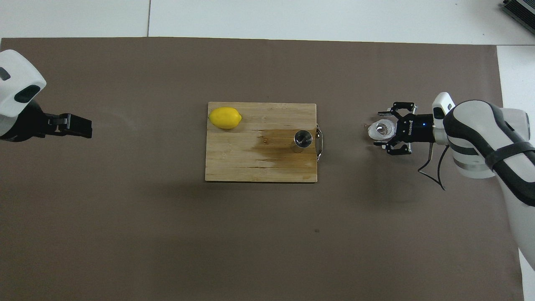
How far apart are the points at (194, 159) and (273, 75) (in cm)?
36.7
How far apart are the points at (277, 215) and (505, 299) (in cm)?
69.9
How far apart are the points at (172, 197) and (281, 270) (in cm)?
38.6
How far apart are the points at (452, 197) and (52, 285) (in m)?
1.196
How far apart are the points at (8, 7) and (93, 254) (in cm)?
86.1
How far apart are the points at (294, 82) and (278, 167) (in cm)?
28.2
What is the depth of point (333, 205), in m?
0.861
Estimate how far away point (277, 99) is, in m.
0.901
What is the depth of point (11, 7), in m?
0.951
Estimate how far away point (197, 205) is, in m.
0.854
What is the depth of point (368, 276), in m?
0.834
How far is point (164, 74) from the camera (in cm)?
90.9
